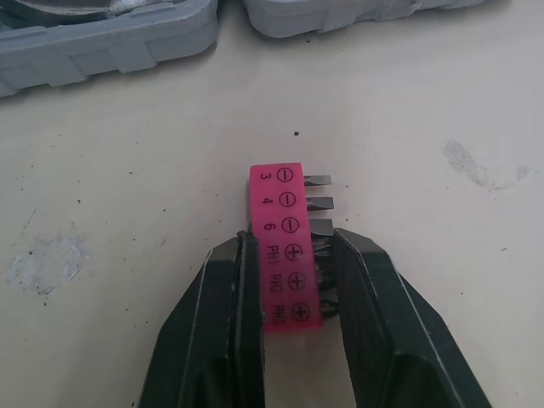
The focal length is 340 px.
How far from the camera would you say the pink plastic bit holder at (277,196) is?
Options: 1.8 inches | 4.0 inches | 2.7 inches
4.0 inches
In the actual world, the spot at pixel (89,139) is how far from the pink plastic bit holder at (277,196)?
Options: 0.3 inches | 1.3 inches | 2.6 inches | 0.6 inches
2.6 inches
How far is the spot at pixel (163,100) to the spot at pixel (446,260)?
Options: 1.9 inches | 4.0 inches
4.0 inches
